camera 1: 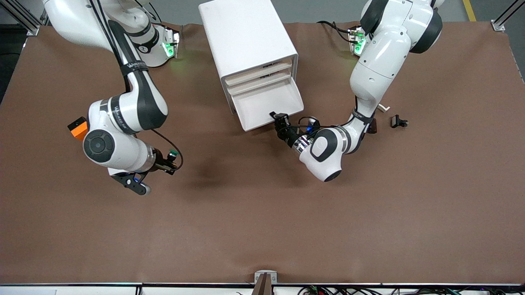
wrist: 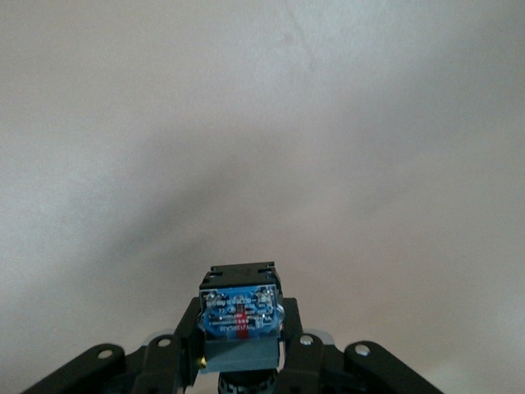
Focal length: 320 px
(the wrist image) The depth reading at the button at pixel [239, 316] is 129 mm.
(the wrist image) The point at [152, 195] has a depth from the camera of 310 mm.
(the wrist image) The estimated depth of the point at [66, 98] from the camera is 280 mm.
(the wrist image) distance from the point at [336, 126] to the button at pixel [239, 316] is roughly 218 mm
